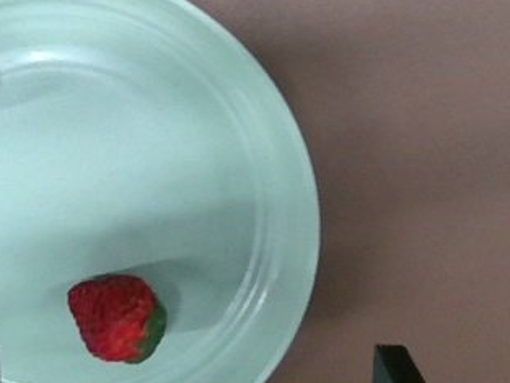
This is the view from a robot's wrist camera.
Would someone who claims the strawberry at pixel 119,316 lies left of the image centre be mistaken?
No

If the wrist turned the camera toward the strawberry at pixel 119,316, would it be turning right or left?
Left

